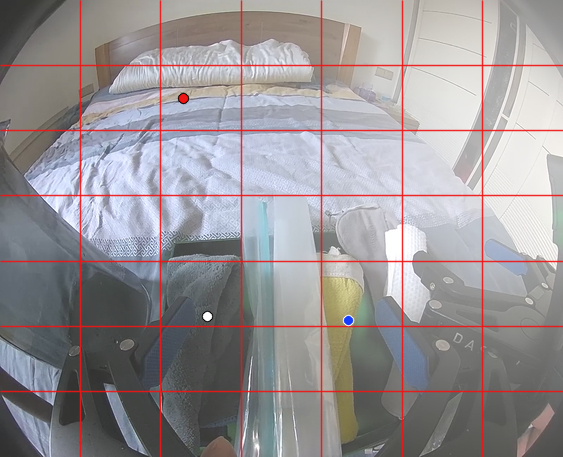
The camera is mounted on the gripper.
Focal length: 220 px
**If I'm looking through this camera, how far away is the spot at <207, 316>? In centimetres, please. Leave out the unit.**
13.5

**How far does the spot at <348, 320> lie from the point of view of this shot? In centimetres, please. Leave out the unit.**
16.3

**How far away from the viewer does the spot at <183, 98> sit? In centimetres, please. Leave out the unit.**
70.3

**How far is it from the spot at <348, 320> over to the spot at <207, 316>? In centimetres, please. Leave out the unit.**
10.7

